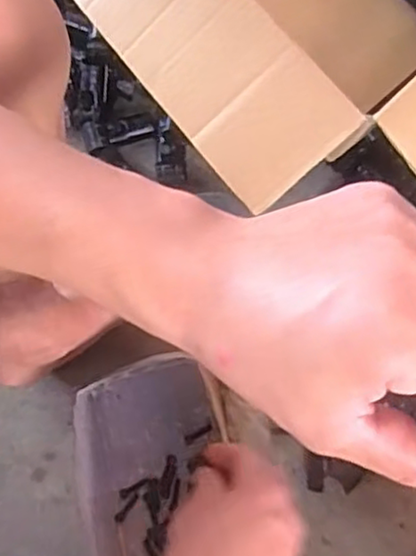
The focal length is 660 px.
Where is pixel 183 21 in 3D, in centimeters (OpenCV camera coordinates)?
(-2.3, -24.3, 60.1)

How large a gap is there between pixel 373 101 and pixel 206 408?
361mm

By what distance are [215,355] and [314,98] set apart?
0.388 metres

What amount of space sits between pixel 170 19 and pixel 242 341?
0.451 m

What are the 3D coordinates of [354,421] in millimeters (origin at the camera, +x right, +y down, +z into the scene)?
(52, 49, 247)

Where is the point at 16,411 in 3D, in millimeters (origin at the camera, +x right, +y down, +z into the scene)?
(-206, 137, 759)

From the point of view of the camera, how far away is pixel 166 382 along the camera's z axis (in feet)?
2.440

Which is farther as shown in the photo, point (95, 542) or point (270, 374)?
point (95, 542)

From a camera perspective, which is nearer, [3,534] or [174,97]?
[174,97]

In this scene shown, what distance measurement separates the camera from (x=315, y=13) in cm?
62.5

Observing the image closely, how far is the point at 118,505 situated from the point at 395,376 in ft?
1.869

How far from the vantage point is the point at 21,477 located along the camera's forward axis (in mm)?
749

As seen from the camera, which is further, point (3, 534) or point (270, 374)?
point (3, 534)

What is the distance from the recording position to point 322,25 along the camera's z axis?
0.624 m

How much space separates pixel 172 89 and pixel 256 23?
0.103m

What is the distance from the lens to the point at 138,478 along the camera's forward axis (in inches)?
28.86

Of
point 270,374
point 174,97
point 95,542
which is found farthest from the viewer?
point 95,542

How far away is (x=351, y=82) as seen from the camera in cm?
62.8

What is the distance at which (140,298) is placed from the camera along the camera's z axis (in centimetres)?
26.2

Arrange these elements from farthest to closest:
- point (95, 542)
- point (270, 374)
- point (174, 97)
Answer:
point (95, 542) > point (174, 97) > point (270, 374)

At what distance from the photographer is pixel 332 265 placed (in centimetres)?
23.1

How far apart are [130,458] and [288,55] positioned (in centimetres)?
44.2

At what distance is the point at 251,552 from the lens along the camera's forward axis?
1.361ft
